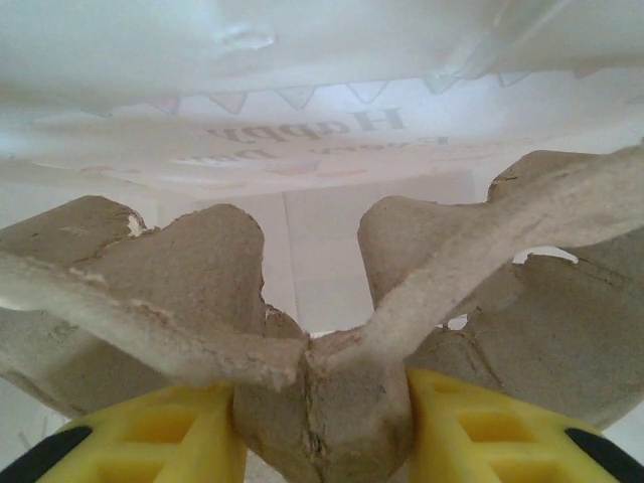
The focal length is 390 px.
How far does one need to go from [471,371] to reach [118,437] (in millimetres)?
86

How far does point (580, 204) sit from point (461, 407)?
1.57 inches

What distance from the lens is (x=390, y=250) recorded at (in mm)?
73

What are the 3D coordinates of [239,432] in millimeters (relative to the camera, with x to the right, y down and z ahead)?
(-16, 35, 71)

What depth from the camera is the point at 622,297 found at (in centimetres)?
9.4

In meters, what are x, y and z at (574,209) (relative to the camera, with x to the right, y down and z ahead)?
(0.037, -0.004, 0.059)

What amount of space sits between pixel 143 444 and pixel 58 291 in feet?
0.087

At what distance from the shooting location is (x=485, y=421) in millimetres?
71

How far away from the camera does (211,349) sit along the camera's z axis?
62mm

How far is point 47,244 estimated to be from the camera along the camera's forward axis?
7.2 centimetres

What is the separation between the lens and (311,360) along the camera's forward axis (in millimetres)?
69

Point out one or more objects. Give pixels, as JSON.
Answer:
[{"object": "brown pulp cup carrier", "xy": [181, 292]}]

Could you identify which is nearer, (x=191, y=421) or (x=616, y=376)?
(x=191, y=421)

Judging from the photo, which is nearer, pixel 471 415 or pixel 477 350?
pixel 471 415

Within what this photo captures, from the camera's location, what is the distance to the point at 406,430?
0.074 m

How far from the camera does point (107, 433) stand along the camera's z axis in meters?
0.062
